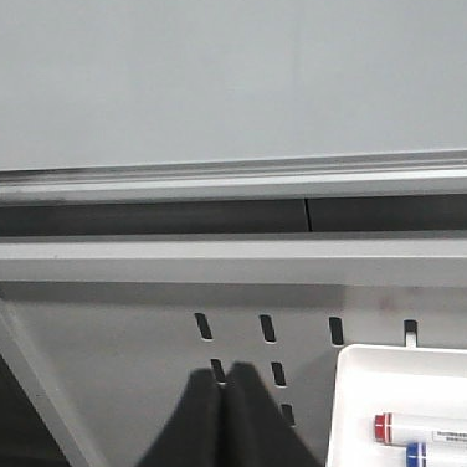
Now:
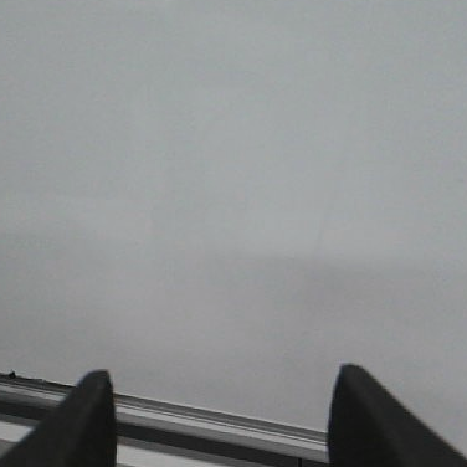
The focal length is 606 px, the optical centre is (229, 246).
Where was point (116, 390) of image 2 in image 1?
[72, 164]
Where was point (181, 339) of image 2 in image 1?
[131, 67]
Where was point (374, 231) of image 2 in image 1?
out of view
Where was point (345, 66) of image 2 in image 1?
out of view
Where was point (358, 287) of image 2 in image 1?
out of view
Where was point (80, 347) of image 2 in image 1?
[17, 111]
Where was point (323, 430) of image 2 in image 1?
[320, 157]
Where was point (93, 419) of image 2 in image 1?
on the gripper
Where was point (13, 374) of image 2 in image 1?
out of view
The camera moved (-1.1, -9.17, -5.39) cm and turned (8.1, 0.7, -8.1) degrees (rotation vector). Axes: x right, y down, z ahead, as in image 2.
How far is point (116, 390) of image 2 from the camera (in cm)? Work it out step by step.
Match in image 1: (72, 164)
Lens distortion: small
With the camera's turn undone = (72, 164) rotated by (-8.1, -0.7, 8.1) degrees = (73, 228)
Shift in y = 228 − 390 = -162 px
Pixels from centre = 228 − 246 = -18 px
Depth = (focal length × move down − pixels from centre × move ahead) / shift = (606 × (-9.17) − (-18) × (-5.39)) / (-162) = (-5557.02 − 97.02) / (-162) = -5654.04 / (-162) = 34.9 cm
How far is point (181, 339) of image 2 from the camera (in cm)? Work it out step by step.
Match in image 1: (131, 67)
Lens distortion: small
With the camera's turn undone = (131, 67) rotated by (-8.1, -0.7, 8.1) degrees = (146, 144)
Shift in y = 144 − 339 = -195 px
Pixels from centre = 144 − 246 = -102 px
Depth = (focal length × move down − pixels from centre × move ahead) / shift = (606 × (-9.17) − (-102) × (-5.39)) / (-195) = (-5557.02 − 549.78) / (-195) = -6106.8 / (-195) = 31.3 cm
